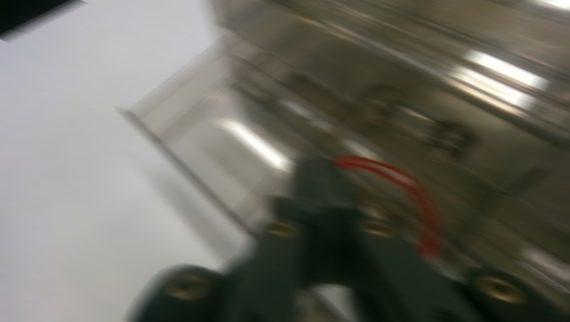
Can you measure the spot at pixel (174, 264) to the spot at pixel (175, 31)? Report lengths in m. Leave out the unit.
0.220
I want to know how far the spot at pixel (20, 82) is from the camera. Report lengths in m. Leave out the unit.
0.259
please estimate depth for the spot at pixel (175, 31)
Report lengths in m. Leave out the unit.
0.279
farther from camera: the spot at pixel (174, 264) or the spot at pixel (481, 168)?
spot at pixel (174, 264)
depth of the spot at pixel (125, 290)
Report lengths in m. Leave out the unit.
0.162
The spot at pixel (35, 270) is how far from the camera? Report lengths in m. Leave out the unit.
0.172
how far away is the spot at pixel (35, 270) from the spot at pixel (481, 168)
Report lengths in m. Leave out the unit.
0.234
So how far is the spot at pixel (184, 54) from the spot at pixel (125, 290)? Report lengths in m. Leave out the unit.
0.196
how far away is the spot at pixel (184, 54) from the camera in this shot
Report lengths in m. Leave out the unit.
0.261
